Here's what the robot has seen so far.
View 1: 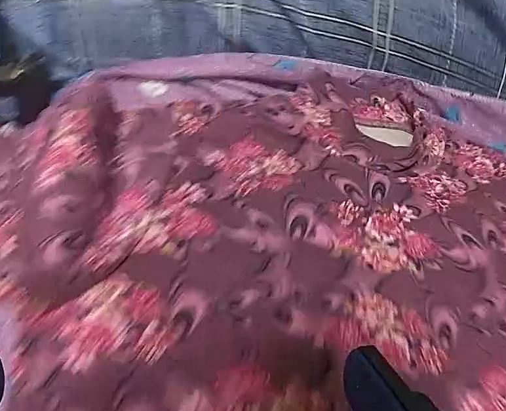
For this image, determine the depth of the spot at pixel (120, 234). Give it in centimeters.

21.2

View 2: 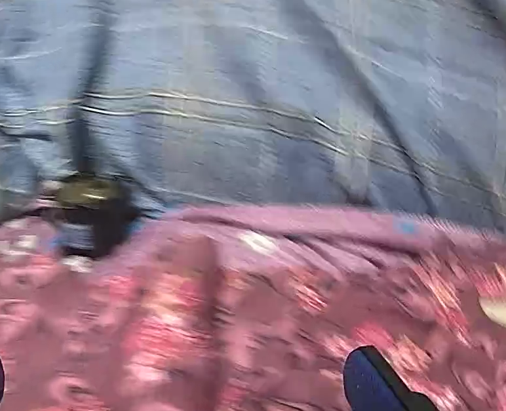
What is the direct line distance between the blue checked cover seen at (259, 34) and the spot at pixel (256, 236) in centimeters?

15.2

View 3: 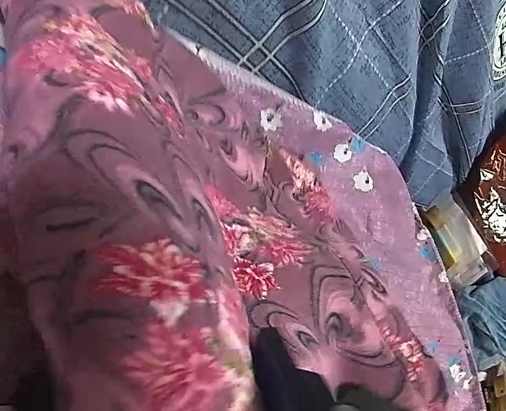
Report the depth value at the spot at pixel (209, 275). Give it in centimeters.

10.3

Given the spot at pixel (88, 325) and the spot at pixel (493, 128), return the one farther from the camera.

spot at pixel (493, 128)

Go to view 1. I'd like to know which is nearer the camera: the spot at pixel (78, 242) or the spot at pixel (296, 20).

spot at pixel (78, 242)

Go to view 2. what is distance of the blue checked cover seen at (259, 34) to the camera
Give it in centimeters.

28.5

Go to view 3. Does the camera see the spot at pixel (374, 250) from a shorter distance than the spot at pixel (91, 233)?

No

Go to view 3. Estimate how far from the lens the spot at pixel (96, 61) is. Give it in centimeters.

12.1

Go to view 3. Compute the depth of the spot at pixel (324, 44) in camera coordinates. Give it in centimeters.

27.9

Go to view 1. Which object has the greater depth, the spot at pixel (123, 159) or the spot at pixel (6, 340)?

spot at pixel (123, 159)

